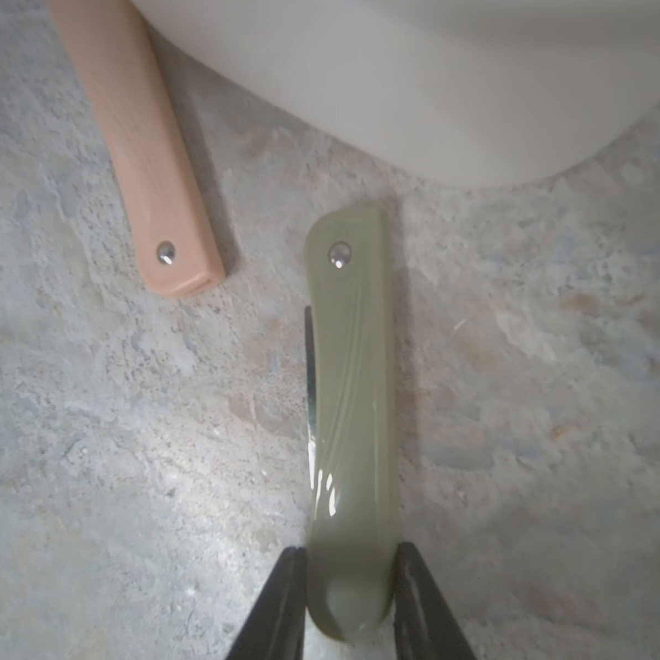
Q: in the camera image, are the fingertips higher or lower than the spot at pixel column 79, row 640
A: Higher.
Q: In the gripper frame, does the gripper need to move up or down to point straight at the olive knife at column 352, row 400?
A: up
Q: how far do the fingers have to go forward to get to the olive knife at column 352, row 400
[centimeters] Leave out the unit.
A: 1
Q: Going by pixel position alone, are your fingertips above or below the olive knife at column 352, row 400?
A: Below.
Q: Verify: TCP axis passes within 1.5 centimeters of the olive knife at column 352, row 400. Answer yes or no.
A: No.
